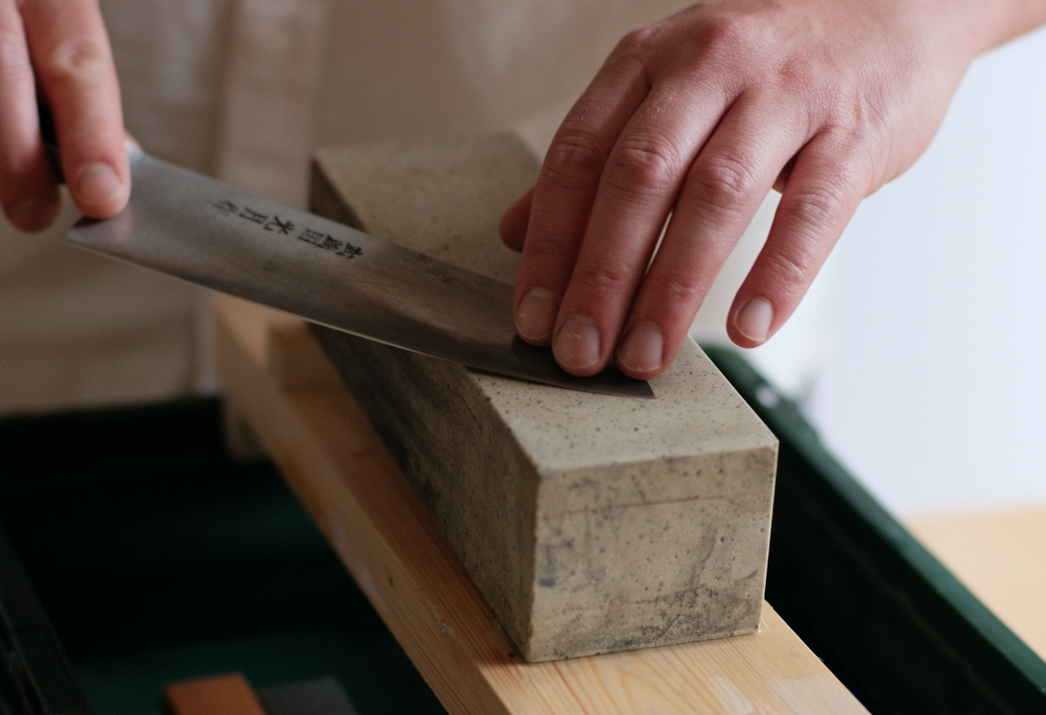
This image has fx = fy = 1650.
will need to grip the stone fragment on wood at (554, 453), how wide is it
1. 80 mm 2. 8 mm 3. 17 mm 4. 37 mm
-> 1. 80 mm
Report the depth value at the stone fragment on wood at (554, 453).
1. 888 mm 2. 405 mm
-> 2. 405 mm
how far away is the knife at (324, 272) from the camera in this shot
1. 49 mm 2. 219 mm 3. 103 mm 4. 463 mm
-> 4. 463 mm
